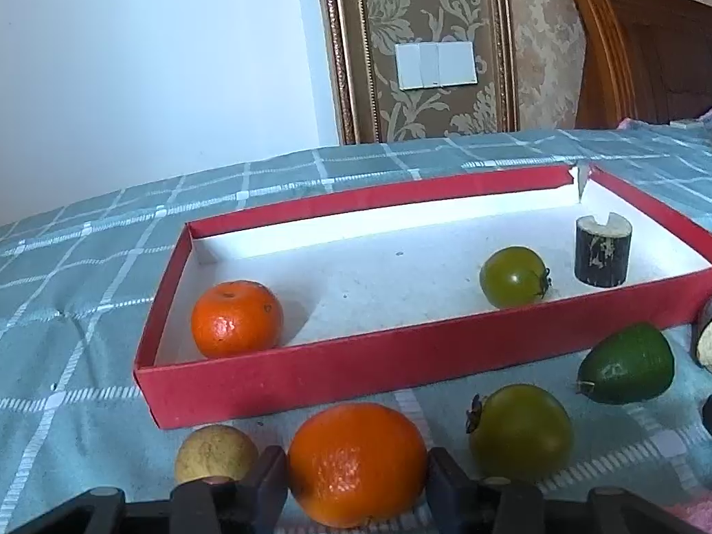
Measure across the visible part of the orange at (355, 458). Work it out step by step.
True size ≈ 3.5 cm
Edges: (342, 405), (371, 521)
Size in pixels = sqrt((371 - 342)^2 + (521 - 405)^2) = 120 px
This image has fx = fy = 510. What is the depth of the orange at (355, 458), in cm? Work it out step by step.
Distance from the camera = focal length * true size / size in pixels = 510 * 3.5 / 120 = 14.9 cm
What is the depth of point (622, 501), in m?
0.09
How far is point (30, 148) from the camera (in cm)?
72.2
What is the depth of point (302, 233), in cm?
36.3
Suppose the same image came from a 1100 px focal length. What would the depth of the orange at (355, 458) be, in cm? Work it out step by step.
Distance from the camera = focal length * true size / size in pixels = 1100 * 3.5 / 120 = 32.1 cm
